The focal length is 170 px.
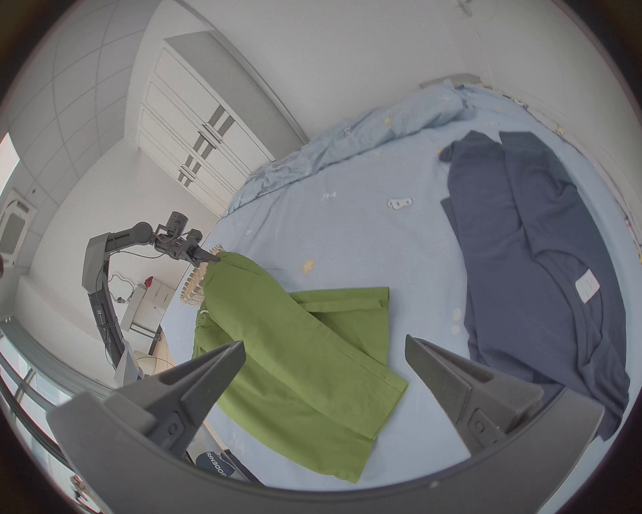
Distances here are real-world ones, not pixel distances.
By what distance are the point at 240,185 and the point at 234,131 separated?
61.5 centimetres

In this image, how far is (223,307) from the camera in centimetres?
34.0

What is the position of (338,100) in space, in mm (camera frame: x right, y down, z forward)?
(155, -1340, 1163)

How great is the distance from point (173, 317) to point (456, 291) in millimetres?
1192

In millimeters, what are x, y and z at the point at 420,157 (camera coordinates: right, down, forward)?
(259, -259, 371)

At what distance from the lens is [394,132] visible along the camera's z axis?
47.6 centimetres

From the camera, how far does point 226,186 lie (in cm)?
175.1

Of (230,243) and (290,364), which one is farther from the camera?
(230,243)

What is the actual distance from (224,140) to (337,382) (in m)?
1.781

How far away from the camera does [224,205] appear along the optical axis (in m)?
2.068

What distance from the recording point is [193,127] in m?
1.121

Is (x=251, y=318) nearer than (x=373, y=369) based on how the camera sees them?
No

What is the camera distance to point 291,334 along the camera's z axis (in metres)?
0.258

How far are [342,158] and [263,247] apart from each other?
440mm

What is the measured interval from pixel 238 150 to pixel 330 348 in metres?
1.675

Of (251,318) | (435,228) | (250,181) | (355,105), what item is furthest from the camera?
(355,105)

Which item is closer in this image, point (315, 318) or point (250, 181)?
point (315, 318)

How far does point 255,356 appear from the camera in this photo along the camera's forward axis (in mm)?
248

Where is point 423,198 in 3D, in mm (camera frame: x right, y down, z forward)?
(204, -115, 299)

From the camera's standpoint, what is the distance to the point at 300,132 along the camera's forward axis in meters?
1.506

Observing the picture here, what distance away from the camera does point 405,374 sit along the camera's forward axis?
0.168m

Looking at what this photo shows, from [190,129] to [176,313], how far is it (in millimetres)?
1597

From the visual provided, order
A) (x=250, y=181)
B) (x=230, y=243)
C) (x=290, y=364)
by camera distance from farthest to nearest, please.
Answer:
(x=250, y=181) > (x=230, y=243) > (x=290, y=364)
